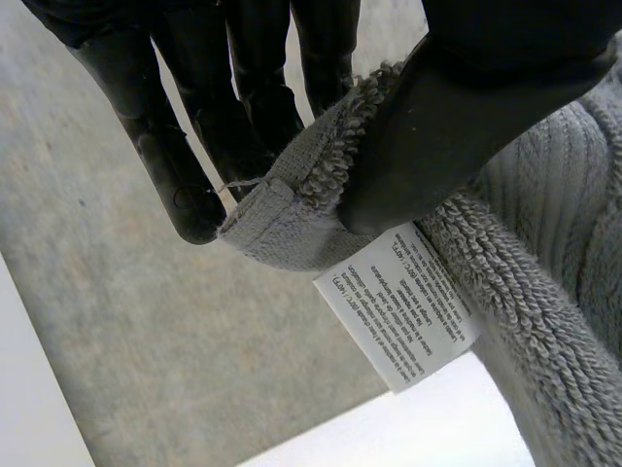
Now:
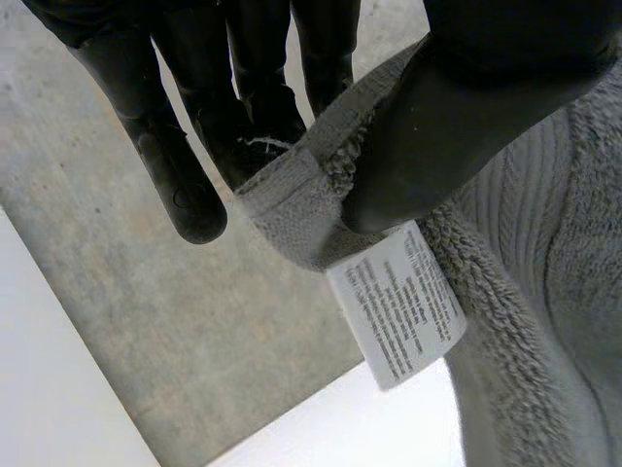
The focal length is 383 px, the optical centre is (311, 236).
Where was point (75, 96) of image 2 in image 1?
[74, 70]
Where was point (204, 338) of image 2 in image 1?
[181, 361]
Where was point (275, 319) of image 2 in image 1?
[262, 351]
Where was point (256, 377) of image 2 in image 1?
[231, 411]
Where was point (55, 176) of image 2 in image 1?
[39, 157]
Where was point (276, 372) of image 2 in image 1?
[255, 409]
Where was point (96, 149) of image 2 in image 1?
[90, 133]
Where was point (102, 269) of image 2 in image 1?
[77, 269]
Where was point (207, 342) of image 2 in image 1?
[183, 367]
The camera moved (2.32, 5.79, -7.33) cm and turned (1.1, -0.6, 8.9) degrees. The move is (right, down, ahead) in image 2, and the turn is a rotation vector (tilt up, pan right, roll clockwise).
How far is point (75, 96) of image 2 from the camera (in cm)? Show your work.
Match in image 1: (74, 70)
Lens distortion: small
Corrected for the turn = (74, 70) rotated by (-1.1, 0.6, -8.9) degrees = (59, 117)
Shift in y = 117 - 96 = 21 px
Pixels from centre = 117 - 236 = -119 px
Depth = (focal length * move down - pixels from centre * move ahead) / shift = (383 * 5.79 - (-119) * (-7.33)) / 21 = (2217.57 - 872.27) / 21 = 1345.3 / 21 = 64.1 cm
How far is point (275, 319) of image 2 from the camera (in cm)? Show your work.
Match in image 1: (262, 351)
Lens distortion: small
Corrected for the turn = (262, 351) rotated by (-1.1, 0.6, -8.9) degrees = (285, 365)
Shift in y = 365 - 319 = 46 px
Pixels from centre = 365 - 236 = 129 px
Depth = (focal length * move down - pixels from centre * move ahead) / shift = (383 * 5.79 - 129 * (-7.33)) / 46 = (2217.57 - (-945.57)) / 46 = 3163.14 / 46 = 68.8 cm
